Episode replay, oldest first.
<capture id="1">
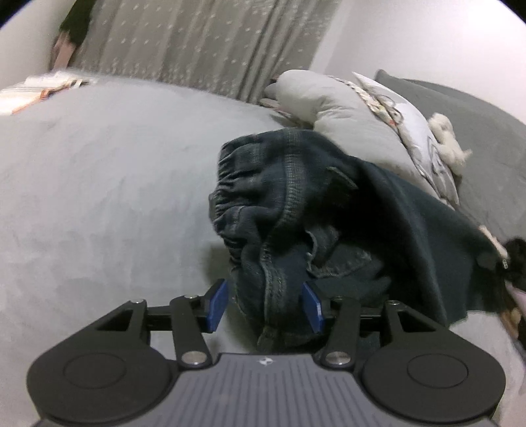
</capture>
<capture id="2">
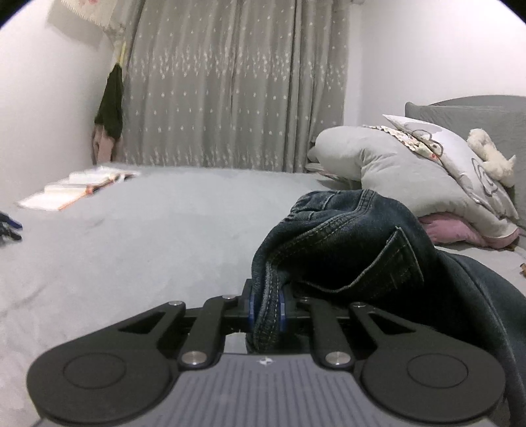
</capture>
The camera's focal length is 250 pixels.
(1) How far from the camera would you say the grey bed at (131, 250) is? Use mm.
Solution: The grey bed at (131, 250) has a depth from the camera of 417 mm.
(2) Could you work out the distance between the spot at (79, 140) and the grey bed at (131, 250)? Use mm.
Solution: Measured in 3D, the distance from the spot at (79, 140) to the grey bed at (131, 250) is 2144 mm.
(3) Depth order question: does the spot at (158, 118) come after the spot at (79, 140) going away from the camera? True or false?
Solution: true
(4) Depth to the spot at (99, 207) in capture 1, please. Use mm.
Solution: The distance from the camera to the spot at (99, 207) in capture 1 comes out to 254 mm.
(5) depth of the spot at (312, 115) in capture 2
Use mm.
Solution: Seen from the camera, the spot at (312, 115) in capture 2 lies at a depth of 2347 mm.
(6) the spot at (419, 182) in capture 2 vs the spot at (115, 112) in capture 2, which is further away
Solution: Of the spot at (419, 182) in capture 2 and the spot at (115, 112) in capture 2, the camera is farther from the spot at (115, 112) in capture 2.
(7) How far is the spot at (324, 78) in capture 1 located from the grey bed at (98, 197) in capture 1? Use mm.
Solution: The distance separating the spot at (324, 78) in capture 1 and the grey bed at (98, 197) in capture 1 is roughly 1022 mm.
